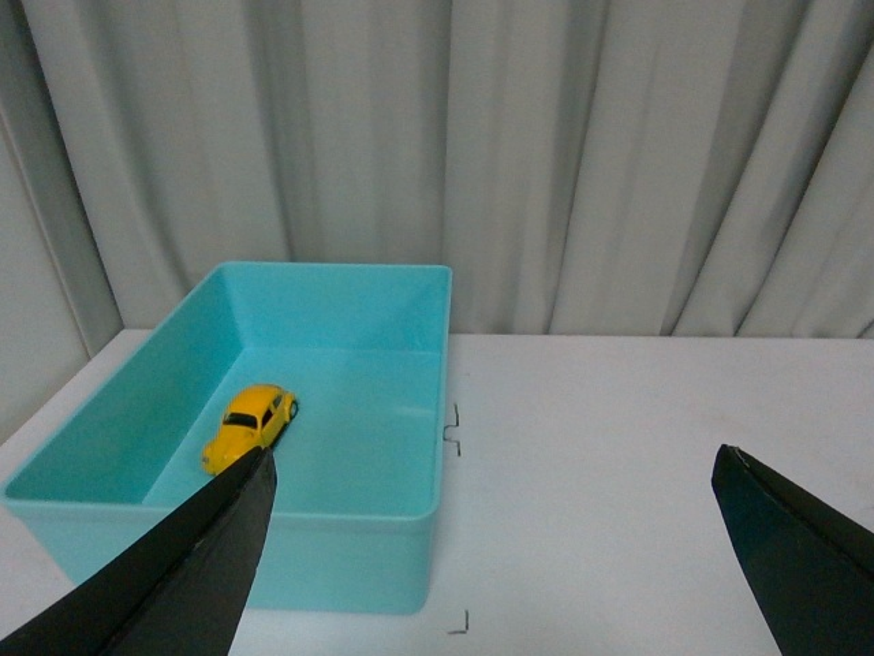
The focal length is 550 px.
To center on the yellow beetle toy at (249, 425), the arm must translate left.
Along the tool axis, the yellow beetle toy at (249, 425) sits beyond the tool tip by 25.0cm.
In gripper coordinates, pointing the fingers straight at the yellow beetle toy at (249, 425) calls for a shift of 15.2cm left and 19.9cm down.
